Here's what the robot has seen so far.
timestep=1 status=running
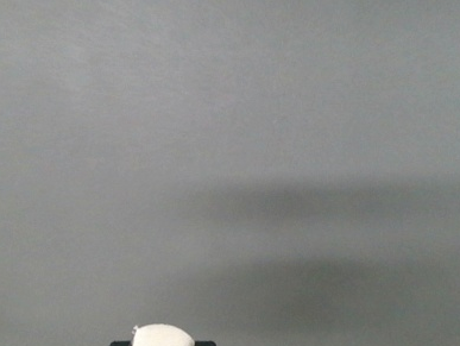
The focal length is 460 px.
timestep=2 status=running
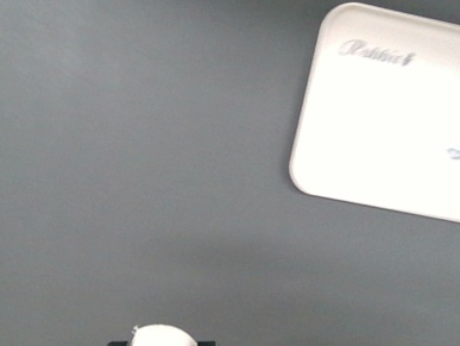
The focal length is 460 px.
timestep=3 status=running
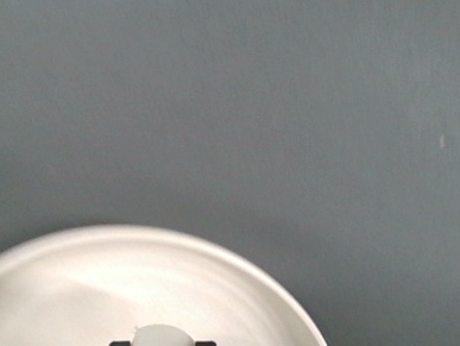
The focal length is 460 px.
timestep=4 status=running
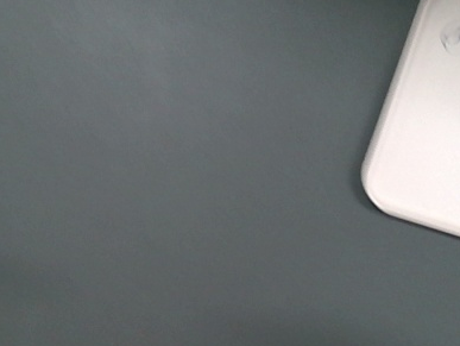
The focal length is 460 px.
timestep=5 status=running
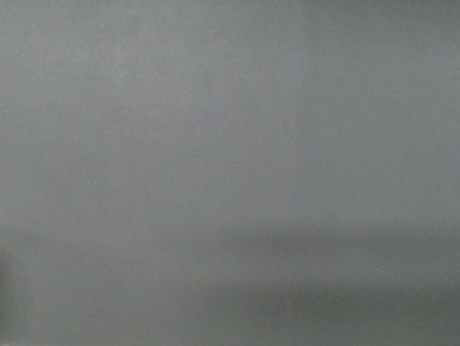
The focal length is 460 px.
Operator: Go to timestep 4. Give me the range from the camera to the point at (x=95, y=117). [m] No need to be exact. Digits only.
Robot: 0.46
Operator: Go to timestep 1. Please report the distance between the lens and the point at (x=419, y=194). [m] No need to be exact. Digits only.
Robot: 0.39
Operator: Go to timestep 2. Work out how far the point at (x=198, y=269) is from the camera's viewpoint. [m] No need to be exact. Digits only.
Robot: 0.56
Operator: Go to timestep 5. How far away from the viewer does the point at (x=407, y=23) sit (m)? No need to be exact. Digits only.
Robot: 0.55
